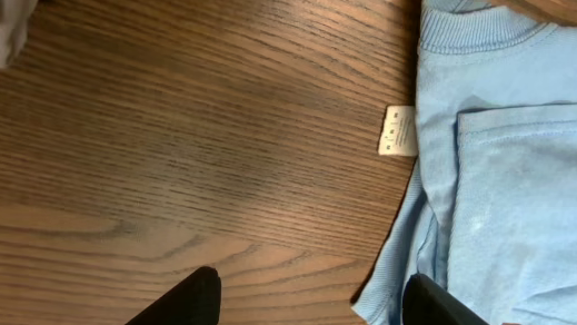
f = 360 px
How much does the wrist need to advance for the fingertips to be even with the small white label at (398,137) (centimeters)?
~10.1 centimeters.
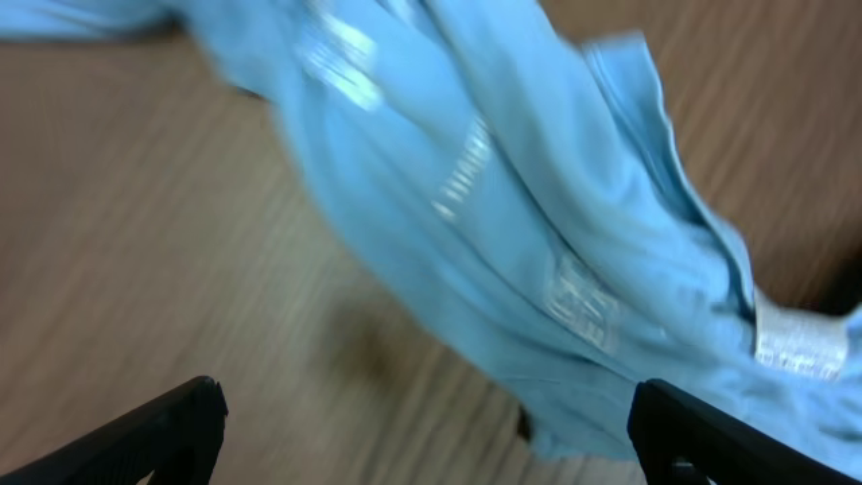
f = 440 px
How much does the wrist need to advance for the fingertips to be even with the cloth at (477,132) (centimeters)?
~10.8 centimeters.
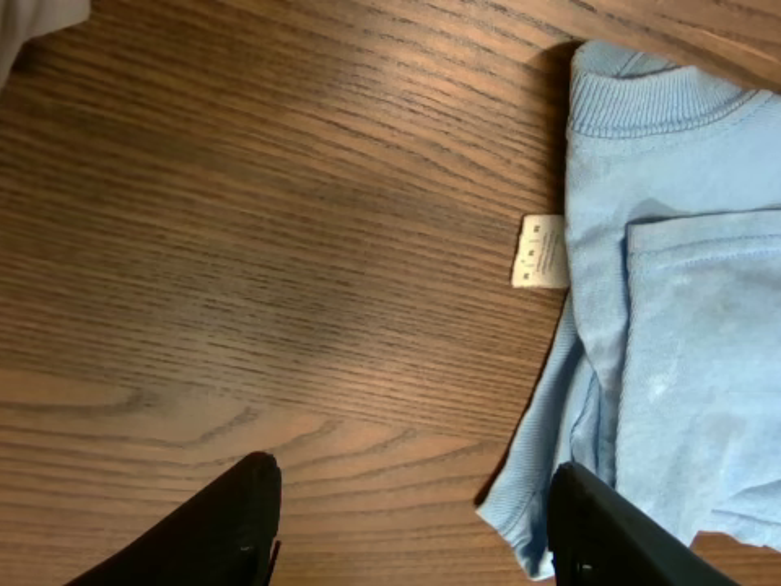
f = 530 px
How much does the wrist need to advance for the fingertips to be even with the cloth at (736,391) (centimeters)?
~9.0 centimeters.
